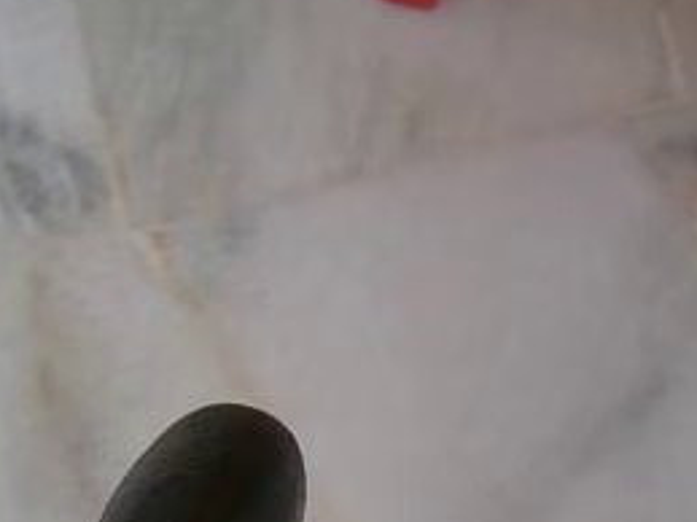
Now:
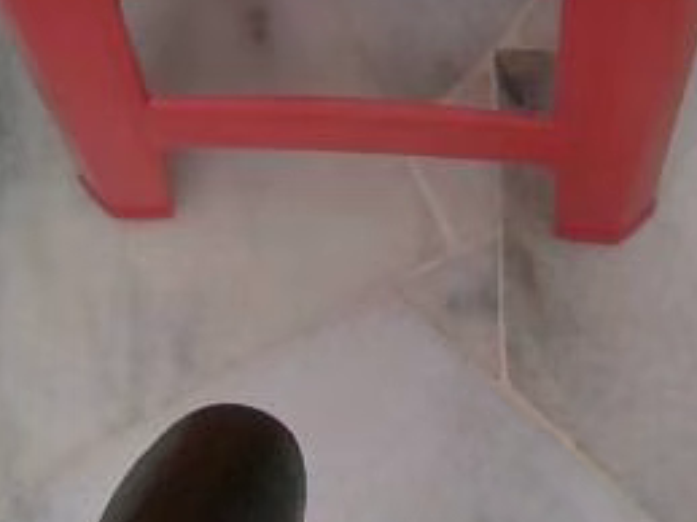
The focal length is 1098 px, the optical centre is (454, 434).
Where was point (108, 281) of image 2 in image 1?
[362, 49]
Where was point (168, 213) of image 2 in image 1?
[428, 6]
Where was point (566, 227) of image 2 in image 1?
out of view
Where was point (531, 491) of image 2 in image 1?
out of view
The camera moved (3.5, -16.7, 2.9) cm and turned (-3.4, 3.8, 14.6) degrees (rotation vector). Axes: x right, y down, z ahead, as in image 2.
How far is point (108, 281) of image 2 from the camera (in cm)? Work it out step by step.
In image 1: (362, 49)
Lens distortion: small
Without the rotation = (362, 49) rotated by (3.4, -3.8, -14.6) degrees = (180, 17)
Disparity in y = 17 - 281 = -264 px
Pixels from centre = 17 - 434 = -417 px
Depth = (focal length · move down - pixels from centre · move ahead) / disparity = (1098 · (-16.7) - (-417) · 2.9) / (-264) = (-18336.6 - (-1209.3)) / (-264) = -17127.3 / (-264) = 64.9 cm
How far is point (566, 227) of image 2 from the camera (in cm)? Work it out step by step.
In image 1: out of view, so can't triangulate
Depth ≈ 63.4 cm
